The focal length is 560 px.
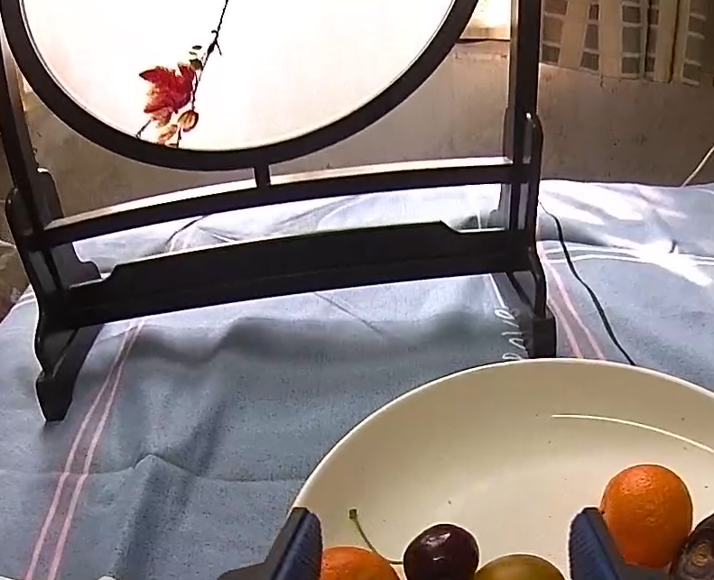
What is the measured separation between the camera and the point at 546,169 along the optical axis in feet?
3.429

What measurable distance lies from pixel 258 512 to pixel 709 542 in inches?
8.06

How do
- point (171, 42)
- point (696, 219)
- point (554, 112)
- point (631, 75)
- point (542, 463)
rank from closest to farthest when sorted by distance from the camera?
point (542, 463), point (171, 42), point (696, 219), point (631, 75), point (554, 112)

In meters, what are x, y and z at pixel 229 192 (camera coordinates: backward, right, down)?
(-0.353, -0.083, -0.065)

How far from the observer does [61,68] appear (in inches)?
11.49

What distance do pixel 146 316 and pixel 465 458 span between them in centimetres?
25.3

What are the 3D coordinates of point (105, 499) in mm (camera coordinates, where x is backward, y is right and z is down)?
(-263, -140, 105)

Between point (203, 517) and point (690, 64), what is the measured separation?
0.962m

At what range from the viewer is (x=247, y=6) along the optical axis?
0.978ft

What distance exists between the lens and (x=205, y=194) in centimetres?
35.3

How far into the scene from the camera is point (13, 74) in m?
0.296

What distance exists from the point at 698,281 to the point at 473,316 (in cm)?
20.5

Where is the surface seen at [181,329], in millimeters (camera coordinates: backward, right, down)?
(-394, -129, 25)

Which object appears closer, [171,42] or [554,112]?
[171,42]

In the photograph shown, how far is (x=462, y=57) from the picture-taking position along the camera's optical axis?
37.61 inches

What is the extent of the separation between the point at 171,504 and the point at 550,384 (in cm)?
20.6

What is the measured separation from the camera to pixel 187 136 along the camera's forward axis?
330mm

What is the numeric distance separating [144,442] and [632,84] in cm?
104.3

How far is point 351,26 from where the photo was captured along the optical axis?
0.313 m

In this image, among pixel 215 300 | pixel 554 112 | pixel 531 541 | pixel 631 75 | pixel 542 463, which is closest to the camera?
pixel 531 541

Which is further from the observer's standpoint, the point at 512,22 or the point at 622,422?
the point at 512,22

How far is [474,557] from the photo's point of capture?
0.181 m

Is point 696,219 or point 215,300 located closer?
point 215,300
